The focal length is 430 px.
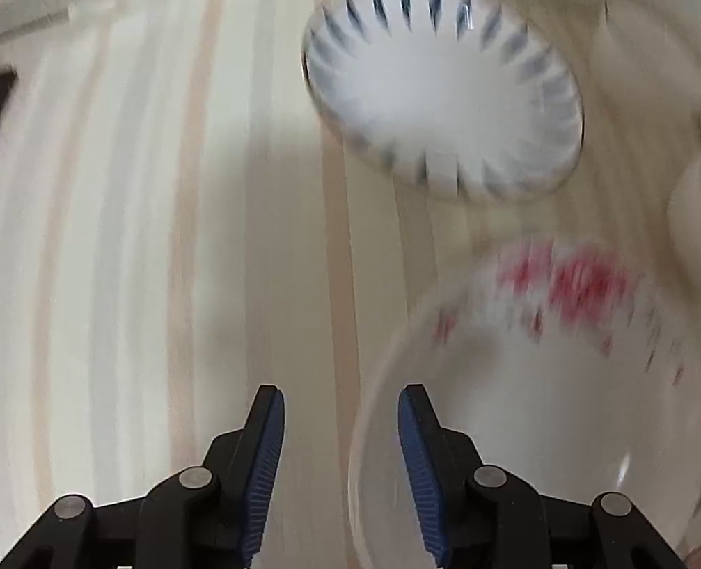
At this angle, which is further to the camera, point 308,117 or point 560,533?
point 308,117

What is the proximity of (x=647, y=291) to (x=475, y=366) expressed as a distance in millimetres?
115

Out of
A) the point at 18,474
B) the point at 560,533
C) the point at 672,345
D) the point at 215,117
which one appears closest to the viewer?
the point at 560,533

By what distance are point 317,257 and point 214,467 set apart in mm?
162

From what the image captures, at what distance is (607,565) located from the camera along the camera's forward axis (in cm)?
4.8

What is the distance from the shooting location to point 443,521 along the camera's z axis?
68mm

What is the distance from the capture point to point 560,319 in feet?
0.702

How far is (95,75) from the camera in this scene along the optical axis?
0.809 ft

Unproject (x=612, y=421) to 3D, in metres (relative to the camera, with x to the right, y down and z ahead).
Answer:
(0.155, 0.080, 0.208)

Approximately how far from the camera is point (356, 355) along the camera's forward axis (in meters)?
0.218

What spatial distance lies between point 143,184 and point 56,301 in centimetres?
8.7

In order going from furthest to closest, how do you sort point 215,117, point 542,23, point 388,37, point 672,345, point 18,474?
point 542,23, point 388,37, point 215,117, point 672,345, point 18,474

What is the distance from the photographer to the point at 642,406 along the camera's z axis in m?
0.204

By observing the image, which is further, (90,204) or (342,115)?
(342,115)

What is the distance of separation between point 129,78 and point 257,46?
95 mm

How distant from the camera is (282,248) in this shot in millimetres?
229

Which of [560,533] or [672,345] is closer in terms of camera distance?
[560,533]

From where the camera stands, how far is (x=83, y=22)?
0.852ft

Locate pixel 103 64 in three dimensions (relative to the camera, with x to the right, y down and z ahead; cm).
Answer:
(-18.4, -16.6, 25.0)

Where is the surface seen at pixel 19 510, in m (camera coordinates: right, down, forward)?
(-0.190, 0.132, 0.164)

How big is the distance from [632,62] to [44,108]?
0.456 meters

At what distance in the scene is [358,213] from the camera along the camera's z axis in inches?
9.48

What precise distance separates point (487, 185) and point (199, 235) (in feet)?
0.586
